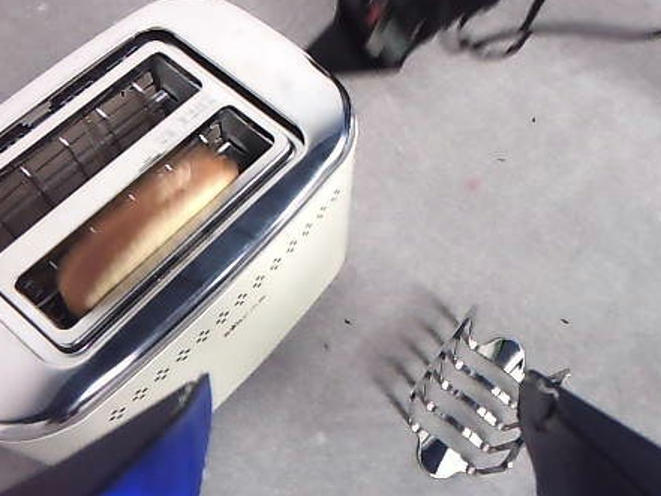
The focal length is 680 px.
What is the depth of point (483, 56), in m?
0.622
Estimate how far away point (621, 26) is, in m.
0.643
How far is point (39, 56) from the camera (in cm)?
58.6
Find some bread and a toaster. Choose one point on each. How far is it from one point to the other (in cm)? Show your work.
Bread: at (125, 234), depth ≈ 32.1 cm
Toaster: at (38, 363), depth ≈ 30.5 cm
Offset across the image ≈ 6.7 cm
Depth offset = 32.1 - 30.5 = 1.6 cm
Total distance = sqrt(offset across the image^2 + depth offset^2) = sqrt(6.7^2 + 1.6^2) = 6.9 cm
